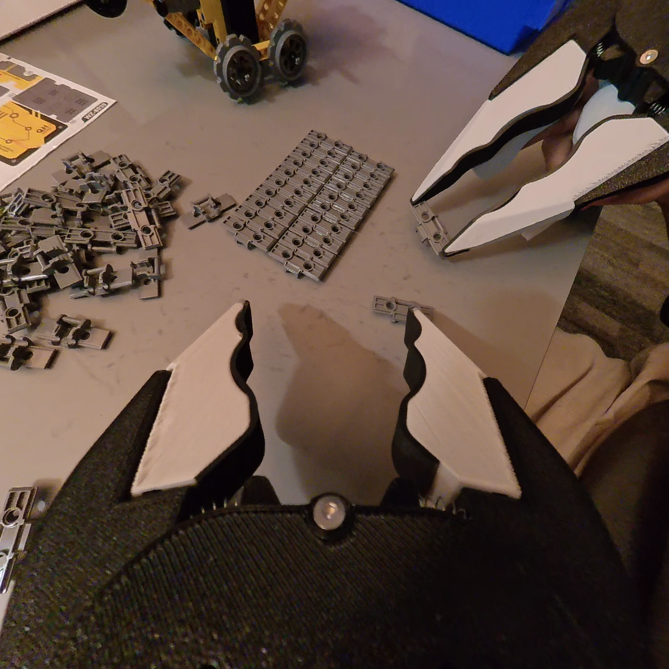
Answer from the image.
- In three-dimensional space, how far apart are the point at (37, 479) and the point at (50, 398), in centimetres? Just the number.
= 3.8
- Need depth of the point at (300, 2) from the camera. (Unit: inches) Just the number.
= 12.3
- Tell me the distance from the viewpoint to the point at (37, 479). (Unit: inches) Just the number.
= 5.2
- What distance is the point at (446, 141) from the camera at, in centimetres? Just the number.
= 24.8
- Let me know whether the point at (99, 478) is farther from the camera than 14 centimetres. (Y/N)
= N
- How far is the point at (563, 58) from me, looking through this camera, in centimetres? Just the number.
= 14.5
